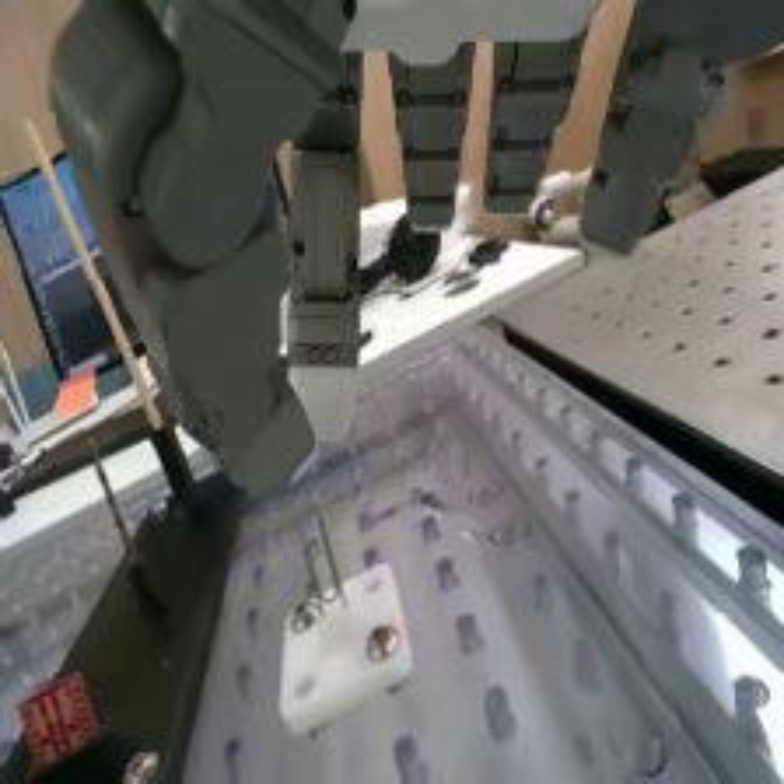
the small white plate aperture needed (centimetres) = 3.9
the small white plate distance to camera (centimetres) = 13.8
